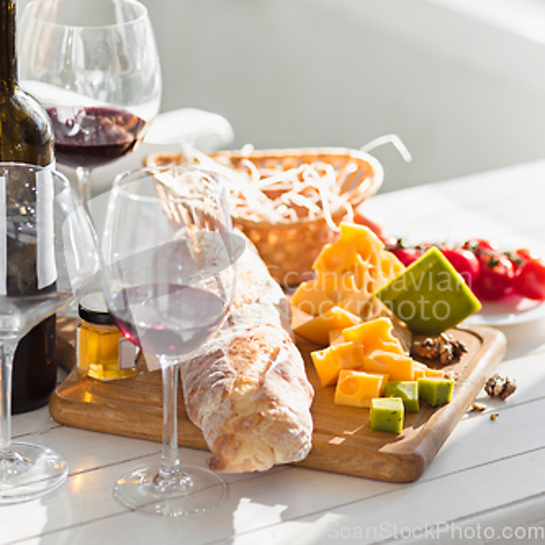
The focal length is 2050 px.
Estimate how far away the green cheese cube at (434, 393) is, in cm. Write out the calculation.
Edge pixels: (417, 382), (454, 382)
Actual size ~ 2.6 cm
Size in pixels = 454 - 417 = 37 px
Depth = focal length * actual size / size in pixels = 2050 * 2.6 / 37 = 144.1 cm
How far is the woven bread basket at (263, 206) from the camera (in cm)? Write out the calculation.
Edge pixels: (145, 165), (381, 165)
Actual size ~ 19.3 cm
Size in pixels = 381 - 145 = 236 px
Depth = focal length * actual size / size in pixels = 2050 * 19.3 / 236 = 167.6 cm
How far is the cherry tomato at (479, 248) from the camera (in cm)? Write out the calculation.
Edge pixels: (462, 245), (496, 250)
Actual size ~ 2.9 cm
Size in pixels = sqrt((496 - 462)**2 + (250 - 245)**2) = 34 px
Depth = focal length * actual size / size in pixels = 2050 * 2.9 / 34 = 174.9 cm
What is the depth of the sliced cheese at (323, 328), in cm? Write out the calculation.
Edge pixels: (293, 331), (361, 320)
Actual size ~ 5.2 cm
Size in pixels = sqrt((361 - 293)**2 + (331 - 320)**2) = 69 px
Depth = focal length * actual size / size in pixels = 2050 * 5.2 / 69 = 154.5 cm
